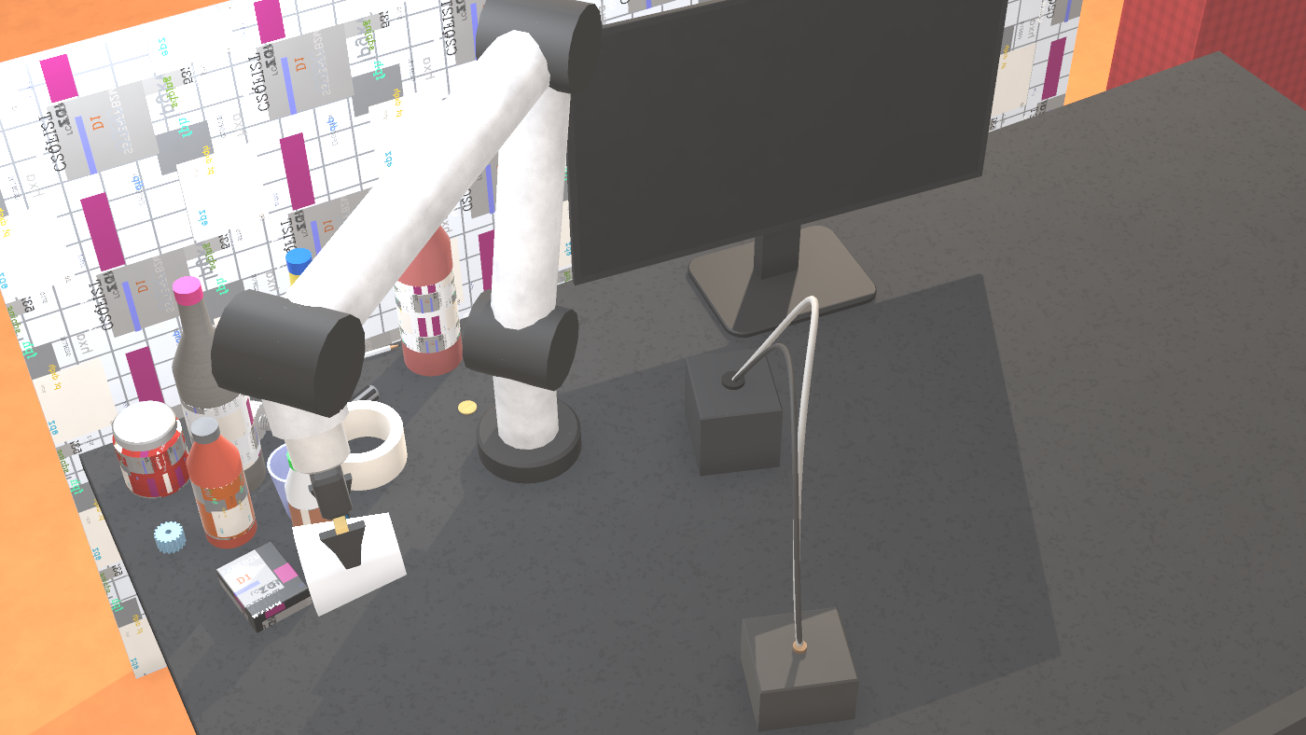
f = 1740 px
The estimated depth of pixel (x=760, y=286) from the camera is 2.32 meters.
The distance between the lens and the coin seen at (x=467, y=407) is 2.17 meters.
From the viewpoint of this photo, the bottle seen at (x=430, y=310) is 2.14 meters away.
